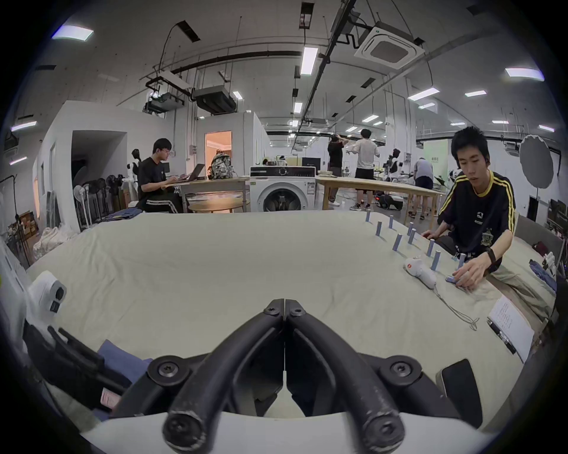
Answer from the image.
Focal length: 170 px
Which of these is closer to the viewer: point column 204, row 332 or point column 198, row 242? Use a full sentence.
Of point column 204, row 332 and point column 198, row 242, the one in front from the camera's view is point column 204, row 332.

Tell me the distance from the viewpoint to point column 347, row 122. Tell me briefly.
The depth at point column 347, row 122 is 22.0 ft.

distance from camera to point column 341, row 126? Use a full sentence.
In this image, the depth of point column 341, row 126 is roughly 22.5 ft.

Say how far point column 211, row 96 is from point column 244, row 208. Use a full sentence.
Point column 244, row 208 lies at a distance from point column 211, row 96 of about 15.7 ft.

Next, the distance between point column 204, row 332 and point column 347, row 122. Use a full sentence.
Measured point to point, point column 204, row 332 and point column 347, row 122 are 29.2 ft apart.

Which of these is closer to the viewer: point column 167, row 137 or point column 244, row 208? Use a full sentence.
Between point column 167, row 137 and point column 244, row 208, the one that comes first in depth is point column 244, row 208.

